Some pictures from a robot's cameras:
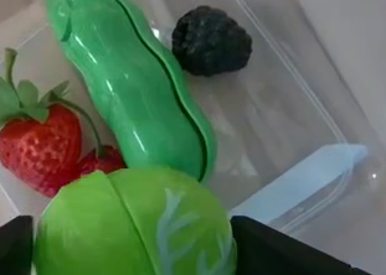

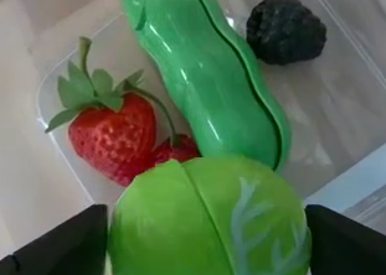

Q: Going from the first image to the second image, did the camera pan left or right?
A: Left
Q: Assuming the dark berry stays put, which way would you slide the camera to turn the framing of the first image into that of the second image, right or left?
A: Left
